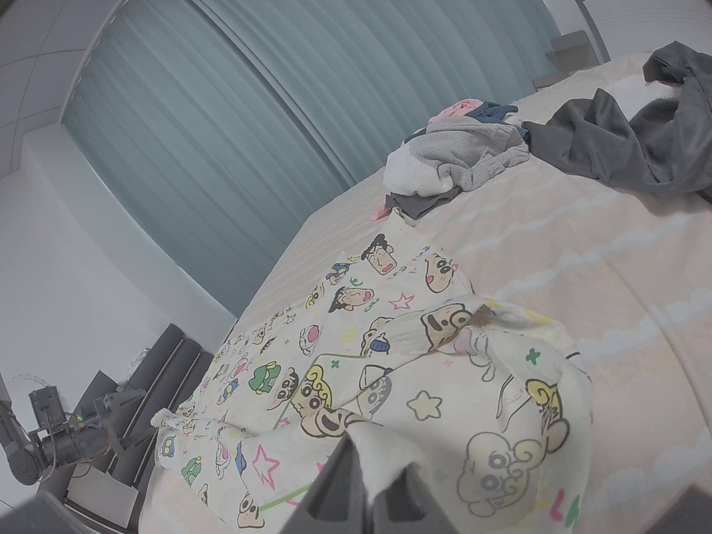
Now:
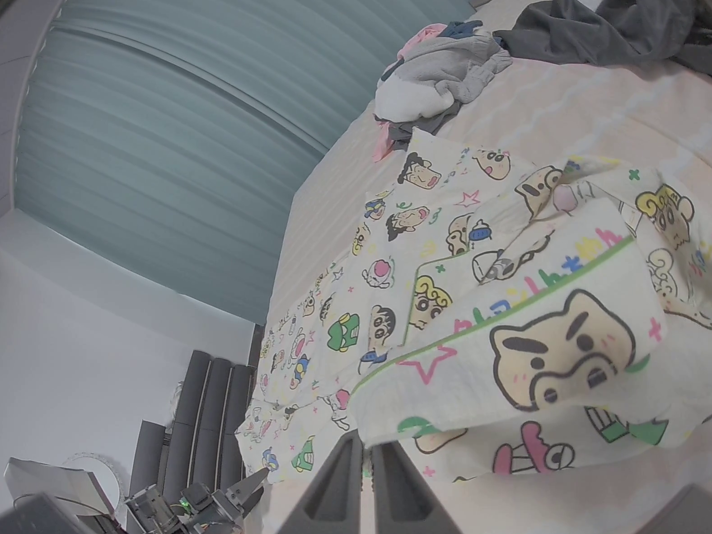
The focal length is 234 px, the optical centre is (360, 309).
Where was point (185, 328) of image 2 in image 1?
[169, 300]
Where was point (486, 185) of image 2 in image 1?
[421, 294]
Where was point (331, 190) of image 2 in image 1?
[331, 229]
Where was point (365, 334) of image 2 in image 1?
[276, 388]
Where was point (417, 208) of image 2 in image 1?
[365, 288]
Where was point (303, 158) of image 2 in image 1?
[330, 184]
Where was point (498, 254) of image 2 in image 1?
[385, 371]
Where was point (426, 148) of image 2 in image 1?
[394, 234]
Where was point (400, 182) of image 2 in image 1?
[362, 258]
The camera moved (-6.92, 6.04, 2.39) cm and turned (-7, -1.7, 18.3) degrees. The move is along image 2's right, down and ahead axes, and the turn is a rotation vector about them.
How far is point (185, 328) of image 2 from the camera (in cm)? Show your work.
In image 1: (169, 300)
Lens distortion: too large to triangulate
Depth ≈ 167.2 cm
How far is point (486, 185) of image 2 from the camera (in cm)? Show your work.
In image 1: (421, 294)
Lens distortion: too large to triangulate
Depth ≈ 19.7 cm
